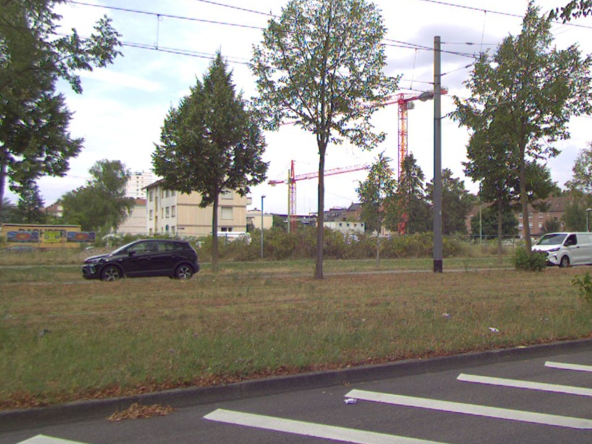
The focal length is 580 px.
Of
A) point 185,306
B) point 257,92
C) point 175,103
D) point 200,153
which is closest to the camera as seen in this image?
point 185,306

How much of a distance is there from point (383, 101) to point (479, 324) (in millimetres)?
12892

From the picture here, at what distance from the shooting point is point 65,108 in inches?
1128

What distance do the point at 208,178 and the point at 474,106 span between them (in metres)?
14.3

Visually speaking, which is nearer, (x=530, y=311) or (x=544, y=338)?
(x=544, y=338)

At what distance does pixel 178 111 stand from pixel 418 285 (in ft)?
65.1

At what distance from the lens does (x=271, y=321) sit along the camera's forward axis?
814cm

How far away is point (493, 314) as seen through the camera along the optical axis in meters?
8.93

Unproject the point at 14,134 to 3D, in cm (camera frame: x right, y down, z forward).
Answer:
(-1230, -370, 2667)

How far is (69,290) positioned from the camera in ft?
46.5

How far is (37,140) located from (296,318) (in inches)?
840

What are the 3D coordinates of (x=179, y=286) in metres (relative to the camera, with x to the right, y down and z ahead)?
(-2.97, 1.60, 15.18)

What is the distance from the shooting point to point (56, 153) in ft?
91.9

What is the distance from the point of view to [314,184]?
63.2ft

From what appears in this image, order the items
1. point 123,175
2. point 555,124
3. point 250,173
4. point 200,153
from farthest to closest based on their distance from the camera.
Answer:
point 123,175 → point 250,173 → point 200,153 → point 555,124

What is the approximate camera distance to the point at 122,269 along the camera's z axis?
21545 millimetres

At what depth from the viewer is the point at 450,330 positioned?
23.5 feet

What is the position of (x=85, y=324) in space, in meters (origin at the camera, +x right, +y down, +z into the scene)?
(-2.88, 1.36, 8.27)

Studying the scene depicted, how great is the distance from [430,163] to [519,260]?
5846 mm

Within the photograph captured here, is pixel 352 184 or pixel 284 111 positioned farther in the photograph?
pixel 352 184

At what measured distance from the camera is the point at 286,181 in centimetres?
6304

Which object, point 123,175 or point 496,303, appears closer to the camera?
point 496,303

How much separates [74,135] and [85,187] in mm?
49726
